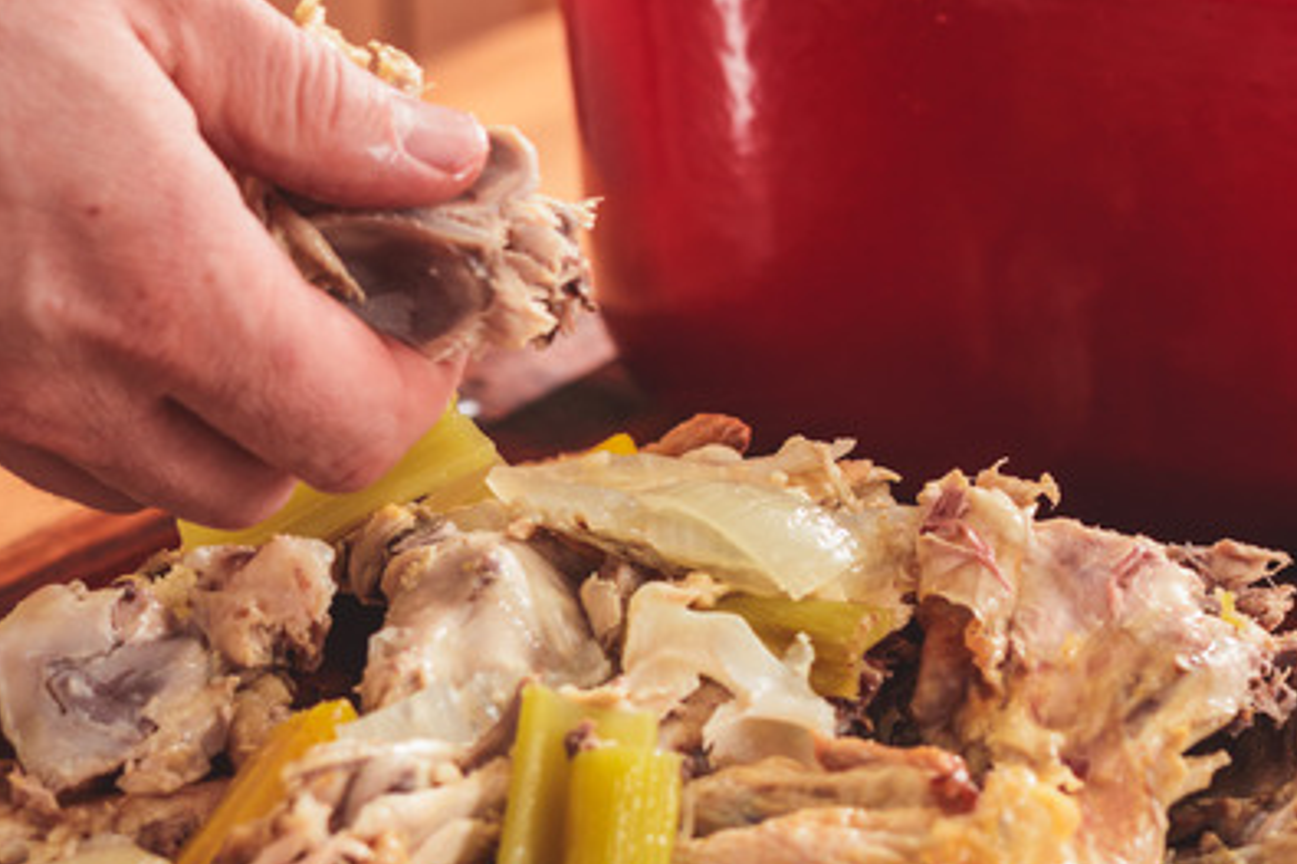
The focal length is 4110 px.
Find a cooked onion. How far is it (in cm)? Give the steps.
Location: (691, 517)
Endpoints: (490, 474), (858, 553)
Span in pixels = sqrt((858 - 490)^2 + (553 - 474)^2) = 376 px
Real span: about 6.8 cm
Distance = focal length * real span / span in pixels = 4110 * 6.8 / 376 = 74.3 cm
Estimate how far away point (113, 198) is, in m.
0.651
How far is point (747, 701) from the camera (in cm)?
70.9
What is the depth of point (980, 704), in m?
0.724
